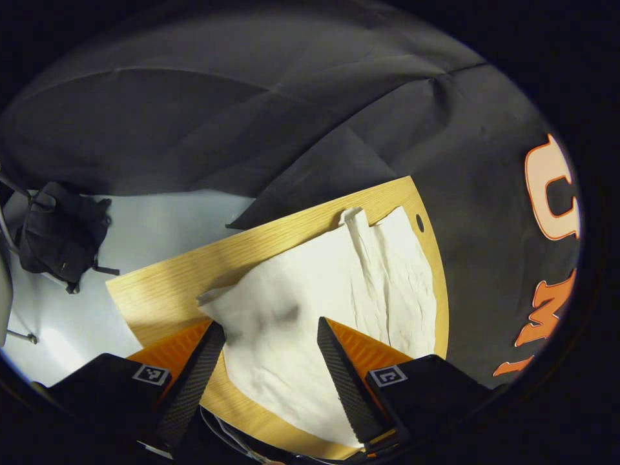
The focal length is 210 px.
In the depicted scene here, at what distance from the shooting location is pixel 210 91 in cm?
26.7

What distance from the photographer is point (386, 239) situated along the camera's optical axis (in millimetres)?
324

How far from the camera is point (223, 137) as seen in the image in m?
0.42

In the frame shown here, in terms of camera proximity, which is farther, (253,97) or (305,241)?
(253,97)

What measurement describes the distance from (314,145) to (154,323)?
0.57 m

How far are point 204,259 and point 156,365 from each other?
10.2 centimetres

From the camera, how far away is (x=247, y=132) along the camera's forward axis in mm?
434

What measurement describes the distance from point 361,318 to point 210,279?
194 millimetres

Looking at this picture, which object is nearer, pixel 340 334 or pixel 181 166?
pixel 340 334

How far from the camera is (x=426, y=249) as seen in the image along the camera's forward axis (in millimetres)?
496

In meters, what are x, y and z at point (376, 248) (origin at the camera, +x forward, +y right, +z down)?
(0.298, 0.101, 0.027)

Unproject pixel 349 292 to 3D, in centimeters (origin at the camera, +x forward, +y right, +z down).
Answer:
(23.5, 5.0, 8.0)

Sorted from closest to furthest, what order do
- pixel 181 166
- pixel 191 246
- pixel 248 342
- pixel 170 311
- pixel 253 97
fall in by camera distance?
pixel 170 311 < pixel 248 342 < pixel 253 97 < pixel 181 166 < pixel 191 246

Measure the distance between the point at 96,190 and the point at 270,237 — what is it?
2.609 feet

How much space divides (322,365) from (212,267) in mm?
172

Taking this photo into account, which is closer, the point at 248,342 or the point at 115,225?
the point at 248,342

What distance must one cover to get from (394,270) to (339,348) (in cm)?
24.7

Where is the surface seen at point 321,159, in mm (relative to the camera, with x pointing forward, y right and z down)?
(579, 43, -245)

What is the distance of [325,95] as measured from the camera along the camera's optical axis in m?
0.36

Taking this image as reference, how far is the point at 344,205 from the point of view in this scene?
0.933ft

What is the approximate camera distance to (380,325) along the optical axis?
261 mm

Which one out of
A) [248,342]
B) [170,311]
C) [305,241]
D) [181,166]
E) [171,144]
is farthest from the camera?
[181,166]

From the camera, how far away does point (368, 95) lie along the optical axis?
374 mm
